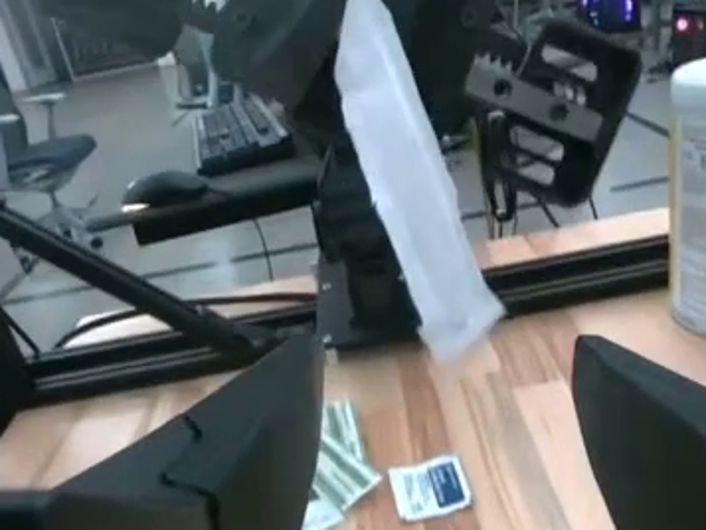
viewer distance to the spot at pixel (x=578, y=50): 21 cm.
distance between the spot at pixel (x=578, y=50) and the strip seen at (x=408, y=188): 12 cm.
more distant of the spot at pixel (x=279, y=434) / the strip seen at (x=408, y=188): The strip seen at (x=408, y=188).
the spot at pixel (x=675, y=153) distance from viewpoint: 49 cm.
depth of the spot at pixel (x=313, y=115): 21 cm.
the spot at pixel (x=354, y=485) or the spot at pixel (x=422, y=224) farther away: The spot at pixel (x=354, y=485).
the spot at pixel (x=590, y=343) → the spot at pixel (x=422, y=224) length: 4 cm.
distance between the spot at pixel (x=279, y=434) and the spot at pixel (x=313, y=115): 15 cm.
